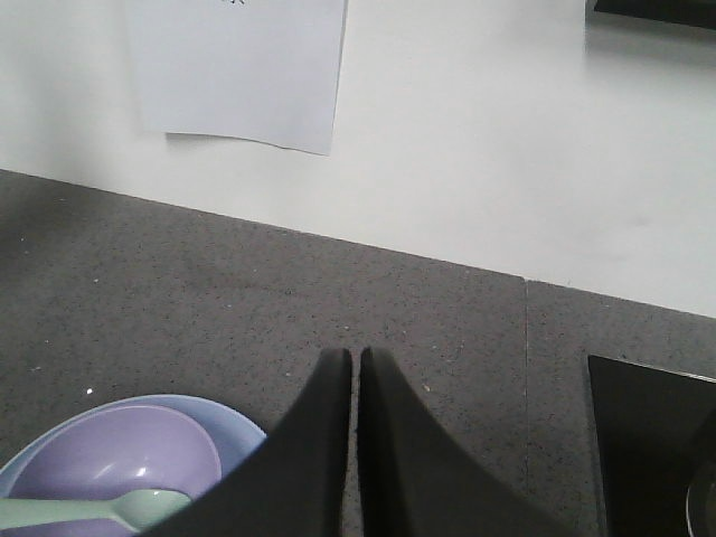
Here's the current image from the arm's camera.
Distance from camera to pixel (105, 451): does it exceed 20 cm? yes
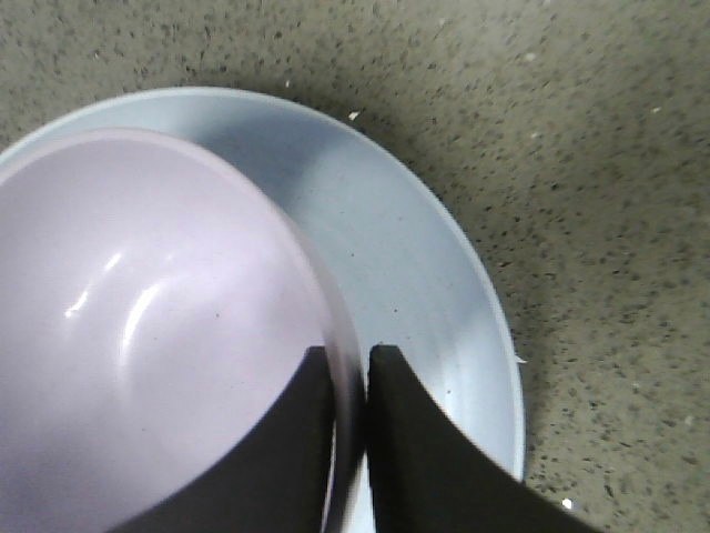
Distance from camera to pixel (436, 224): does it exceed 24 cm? no
